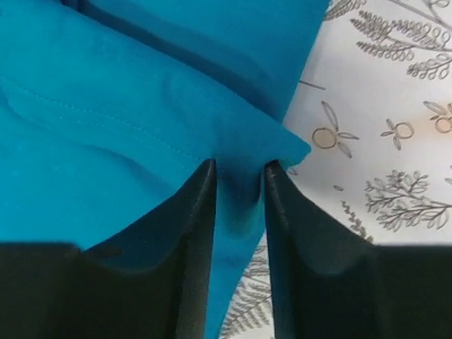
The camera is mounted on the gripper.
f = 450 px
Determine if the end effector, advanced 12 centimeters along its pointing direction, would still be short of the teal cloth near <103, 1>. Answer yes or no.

No

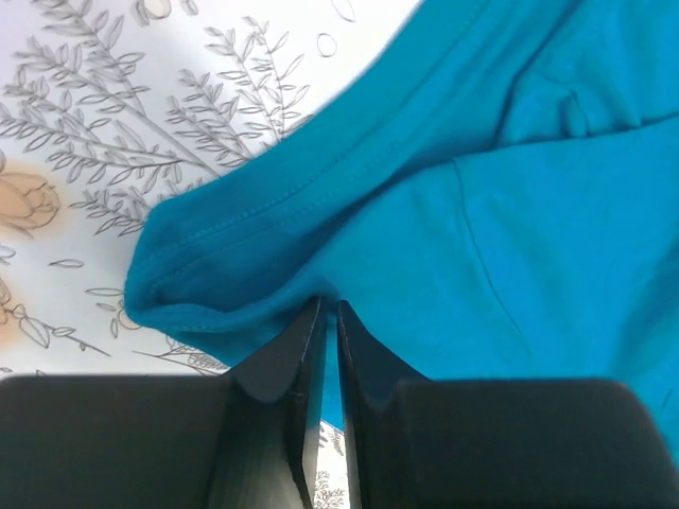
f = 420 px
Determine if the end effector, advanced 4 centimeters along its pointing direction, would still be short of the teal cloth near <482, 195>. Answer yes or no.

No

